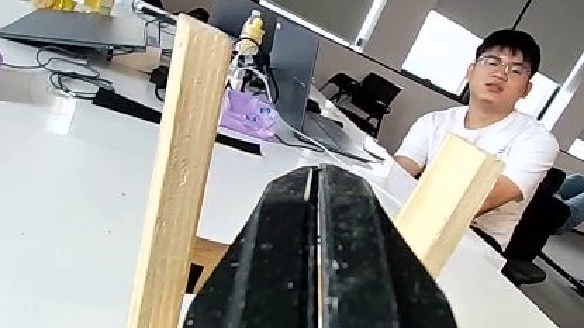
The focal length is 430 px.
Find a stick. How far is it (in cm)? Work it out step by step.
Position in the image: (197, 79)
Opposite edges: (143, 237), (192, 246)
Span in pixels = sqrt((192 - 143)**2 + (246 - 237)**2) = 50 px
Actual span ~ 1.9 cm
Depth = focal length * actual span / span in pixels = 430 * 1.9 / 50 = 16.3 cm
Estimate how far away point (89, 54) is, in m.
0.86
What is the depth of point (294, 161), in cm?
84.2
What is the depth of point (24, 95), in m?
0.58
